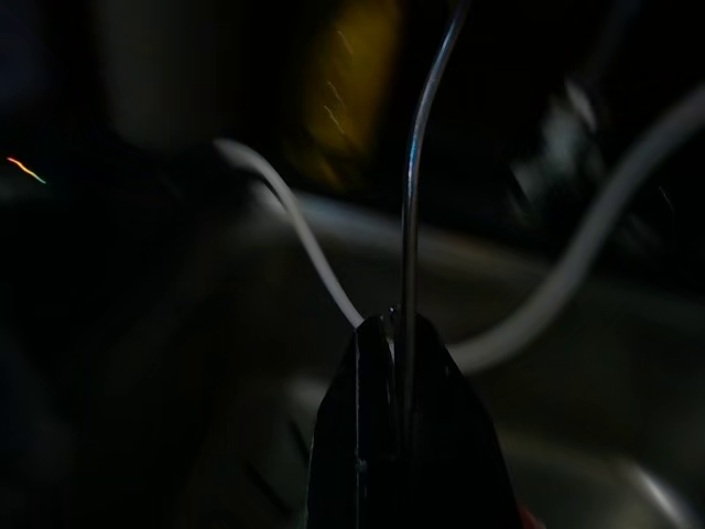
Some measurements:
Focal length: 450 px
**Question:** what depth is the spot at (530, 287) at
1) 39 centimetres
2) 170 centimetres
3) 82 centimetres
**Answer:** 1)

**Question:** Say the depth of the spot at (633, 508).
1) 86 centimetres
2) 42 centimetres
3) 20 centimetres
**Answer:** 2)

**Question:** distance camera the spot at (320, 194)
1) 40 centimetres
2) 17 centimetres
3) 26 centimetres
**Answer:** 1)

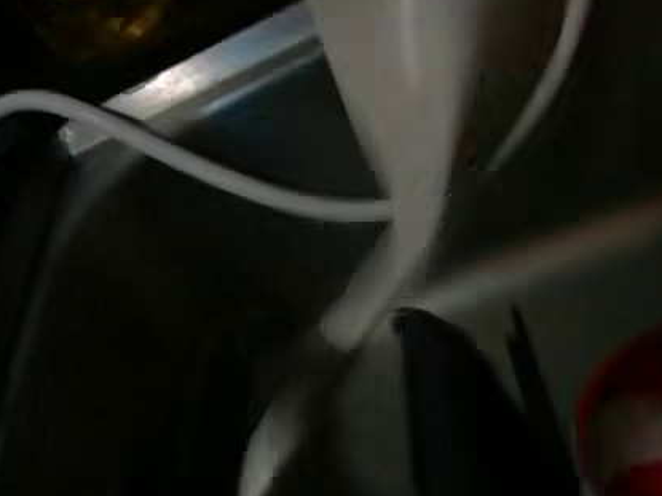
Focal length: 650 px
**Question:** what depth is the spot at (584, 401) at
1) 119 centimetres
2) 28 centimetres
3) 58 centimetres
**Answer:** 2)

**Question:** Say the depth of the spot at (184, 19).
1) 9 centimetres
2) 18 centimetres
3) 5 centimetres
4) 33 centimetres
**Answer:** 4)

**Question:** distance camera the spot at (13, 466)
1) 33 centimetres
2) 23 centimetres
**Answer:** 2)

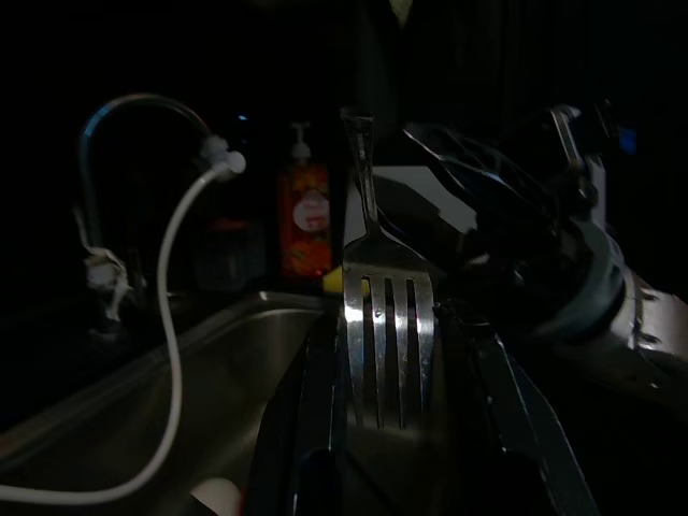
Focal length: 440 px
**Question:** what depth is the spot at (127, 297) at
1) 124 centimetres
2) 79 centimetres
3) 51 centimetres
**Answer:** 3)

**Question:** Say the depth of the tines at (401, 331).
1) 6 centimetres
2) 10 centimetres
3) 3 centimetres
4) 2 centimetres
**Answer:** 2)

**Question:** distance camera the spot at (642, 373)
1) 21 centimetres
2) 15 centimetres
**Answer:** 1)

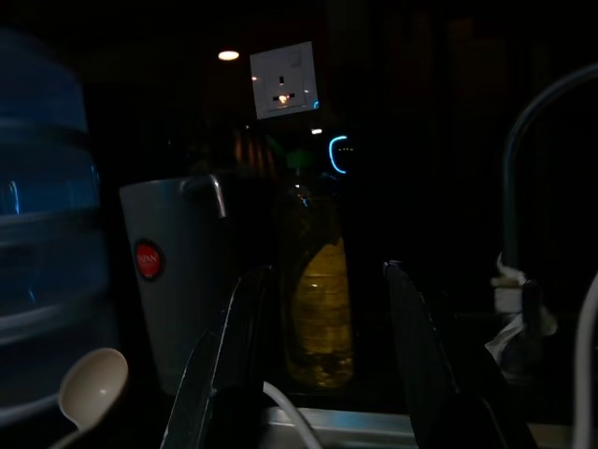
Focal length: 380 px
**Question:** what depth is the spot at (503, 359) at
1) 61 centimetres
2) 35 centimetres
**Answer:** 2)

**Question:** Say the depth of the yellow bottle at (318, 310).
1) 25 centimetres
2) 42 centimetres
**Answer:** 2)

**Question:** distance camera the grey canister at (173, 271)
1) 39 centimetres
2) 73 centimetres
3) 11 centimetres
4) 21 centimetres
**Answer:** 1)

